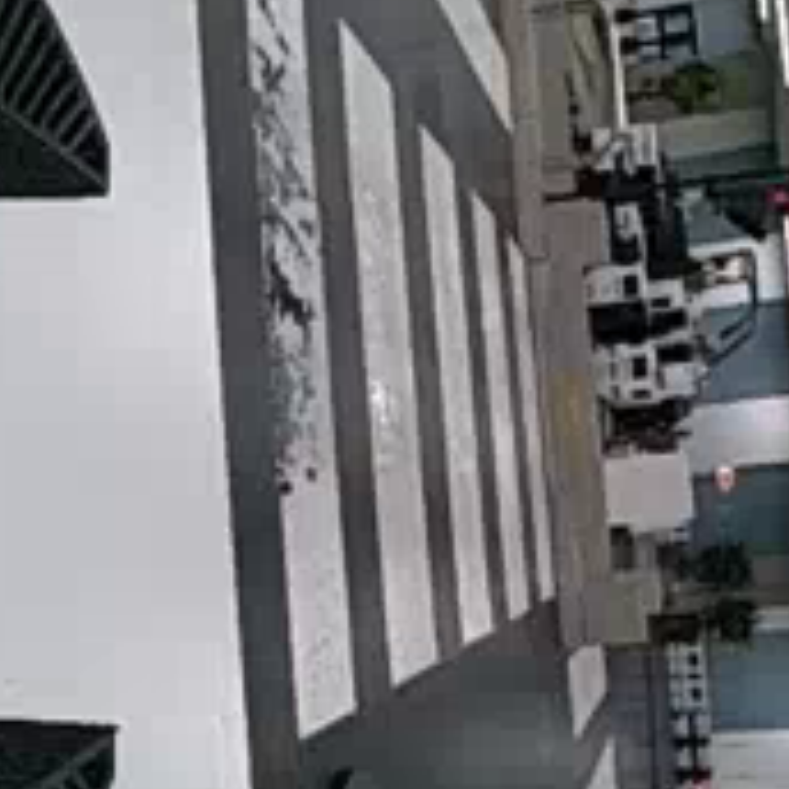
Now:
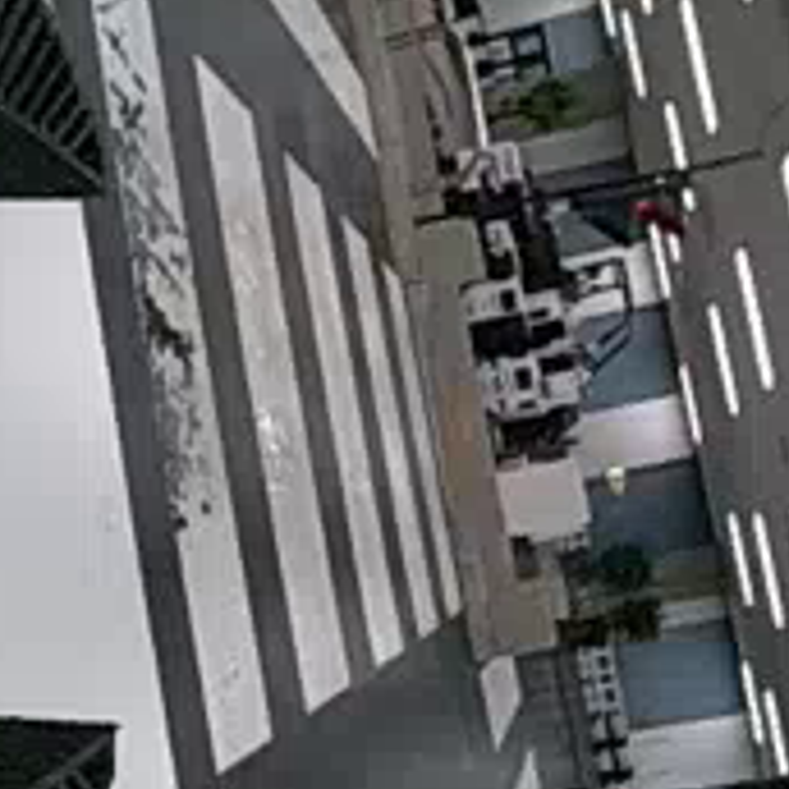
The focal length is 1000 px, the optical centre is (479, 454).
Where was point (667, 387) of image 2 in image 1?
[786, 386]
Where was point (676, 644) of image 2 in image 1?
[770, 649]
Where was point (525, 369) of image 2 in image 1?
[642, 357]
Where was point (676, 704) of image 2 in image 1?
[763, 709]
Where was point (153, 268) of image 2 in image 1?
[282, 232]
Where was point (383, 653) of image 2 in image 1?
[472, 632]
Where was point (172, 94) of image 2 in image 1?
[313, 57]
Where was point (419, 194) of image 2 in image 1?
[551, 172]
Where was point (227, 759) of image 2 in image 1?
[309, 726]
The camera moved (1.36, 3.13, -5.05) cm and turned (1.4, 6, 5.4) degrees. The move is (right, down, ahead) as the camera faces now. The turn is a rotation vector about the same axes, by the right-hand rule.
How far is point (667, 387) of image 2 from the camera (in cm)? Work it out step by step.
Same point in image 1: (786, 386)
Lens distortion: small
With the camera's turn undone = (786, 386) rotated by (-1.4, -6, -5.4) degrees = (668, 389)
Disparity in y = 389 − 387 = 2 px, too small to triangulate
Depth by eye ≈ 1414.2 cm
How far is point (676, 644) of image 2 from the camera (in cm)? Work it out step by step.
Same point in image 1: (770, 649)
Lens distortion: small
With the camera's turn undone = (770, 649) rotated by (-1.4, -6, -5.4) degrees = (678, 646)
Disparity in x = 678 − 676 = 2 px, too small to triangulate
Depth by eye ≈ 1473.6 cm
